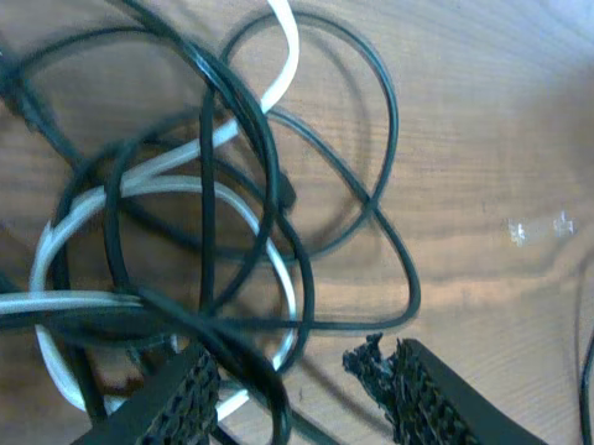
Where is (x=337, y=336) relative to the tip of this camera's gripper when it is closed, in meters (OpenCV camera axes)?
(0.017, 0.017, 0.083)

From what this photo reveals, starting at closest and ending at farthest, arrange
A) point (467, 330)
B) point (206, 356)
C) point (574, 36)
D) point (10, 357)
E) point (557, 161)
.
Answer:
point (206, 356), point (10, 357), point (467, 330), point (557, 161), point (574, 36)

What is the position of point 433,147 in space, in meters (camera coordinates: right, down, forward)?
(0.084, -0.046, 0.245)

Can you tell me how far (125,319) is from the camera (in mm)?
129

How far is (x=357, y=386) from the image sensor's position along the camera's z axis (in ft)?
0.582

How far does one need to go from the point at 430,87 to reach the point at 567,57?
0.229m

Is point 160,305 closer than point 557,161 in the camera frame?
Yes

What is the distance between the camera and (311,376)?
0.168 meters

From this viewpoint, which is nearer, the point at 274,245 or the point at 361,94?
the point at 274,245

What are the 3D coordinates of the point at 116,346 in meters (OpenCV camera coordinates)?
(-0.056, 0.039, 0.126)

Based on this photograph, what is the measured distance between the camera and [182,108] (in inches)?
6.67

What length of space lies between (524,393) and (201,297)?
202mm

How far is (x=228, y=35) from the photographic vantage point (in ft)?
0.624

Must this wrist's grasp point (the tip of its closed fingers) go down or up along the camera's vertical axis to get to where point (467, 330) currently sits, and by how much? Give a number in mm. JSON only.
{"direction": "down", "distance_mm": 26}

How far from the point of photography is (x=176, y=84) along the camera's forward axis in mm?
170

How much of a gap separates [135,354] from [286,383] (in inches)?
2.40

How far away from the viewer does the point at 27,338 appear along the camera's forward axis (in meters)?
0.124

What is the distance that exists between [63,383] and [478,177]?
248mm

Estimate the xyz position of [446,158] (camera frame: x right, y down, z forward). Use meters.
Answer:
(0.093, -0.040, 0.249)

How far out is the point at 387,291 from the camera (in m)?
0.199

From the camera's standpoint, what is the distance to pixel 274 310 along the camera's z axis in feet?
0.548

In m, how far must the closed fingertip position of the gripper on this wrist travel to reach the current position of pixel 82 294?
0.077

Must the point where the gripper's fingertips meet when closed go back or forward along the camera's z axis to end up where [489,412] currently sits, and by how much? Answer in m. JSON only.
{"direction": "back", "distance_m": 0.032}

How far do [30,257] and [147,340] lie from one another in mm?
46

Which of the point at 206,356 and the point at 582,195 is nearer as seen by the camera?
the point at 206,356

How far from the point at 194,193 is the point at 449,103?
0.622 ft

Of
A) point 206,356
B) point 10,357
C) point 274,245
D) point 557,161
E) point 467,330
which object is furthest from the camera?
point 557,161
